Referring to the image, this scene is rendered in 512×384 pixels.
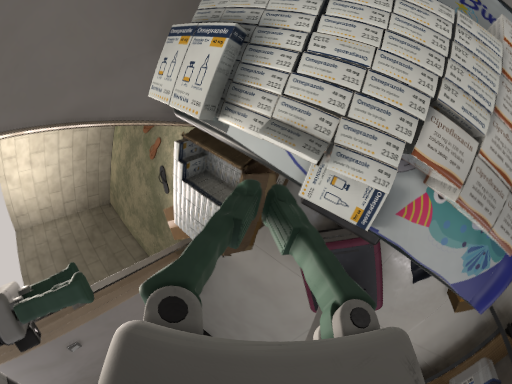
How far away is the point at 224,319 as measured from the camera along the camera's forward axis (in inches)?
65.71

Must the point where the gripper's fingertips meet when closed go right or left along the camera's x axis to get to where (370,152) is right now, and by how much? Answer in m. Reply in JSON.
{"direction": "right", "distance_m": 0.097}

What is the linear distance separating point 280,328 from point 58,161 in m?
2.99

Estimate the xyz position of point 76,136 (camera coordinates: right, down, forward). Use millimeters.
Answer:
(-2155, -666, 1592)

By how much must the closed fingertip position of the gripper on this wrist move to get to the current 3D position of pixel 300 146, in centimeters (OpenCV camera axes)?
(3.6, -4.5, 3.2)

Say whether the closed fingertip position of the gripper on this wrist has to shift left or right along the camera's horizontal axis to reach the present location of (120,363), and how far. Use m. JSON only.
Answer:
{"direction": "left", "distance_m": 0.031}

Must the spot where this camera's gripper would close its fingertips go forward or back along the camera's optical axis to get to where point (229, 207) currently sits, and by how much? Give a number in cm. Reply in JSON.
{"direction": "back", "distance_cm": 3.2}

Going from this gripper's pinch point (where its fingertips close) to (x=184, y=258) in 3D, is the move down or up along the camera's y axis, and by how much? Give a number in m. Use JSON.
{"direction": "down", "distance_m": 0.020}

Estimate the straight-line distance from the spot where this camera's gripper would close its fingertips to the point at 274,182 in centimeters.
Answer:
47.7

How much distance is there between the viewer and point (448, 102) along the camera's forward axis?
101mm

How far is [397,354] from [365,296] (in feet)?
0.12

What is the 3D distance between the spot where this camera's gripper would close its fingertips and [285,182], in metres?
0.90

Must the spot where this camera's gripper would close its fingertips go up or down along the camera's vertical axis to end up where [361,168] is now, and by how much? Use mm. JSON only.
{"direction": "up", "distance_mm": 26}

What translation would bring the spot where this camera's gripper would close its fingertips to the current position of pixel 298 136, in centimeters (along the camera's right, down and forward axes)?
(3.5, -5.6, 3.8)

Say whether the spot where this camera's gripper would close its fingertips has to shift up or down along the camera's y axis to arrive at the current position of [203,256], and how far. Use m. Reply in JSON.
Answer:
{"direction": "down", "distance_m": 0.020}

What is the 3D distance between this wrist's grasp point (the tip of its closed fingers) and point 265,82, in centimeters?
12.8

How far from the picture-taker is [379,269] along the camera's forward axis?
681mm

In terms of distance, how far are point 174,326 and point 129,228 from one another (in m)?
2.87

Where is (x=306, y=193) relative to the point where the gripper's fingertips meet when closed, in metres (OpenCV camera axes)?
(0.071, -0.003, 0.150)

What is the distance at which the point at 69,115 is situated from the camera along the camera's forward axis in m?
0.27
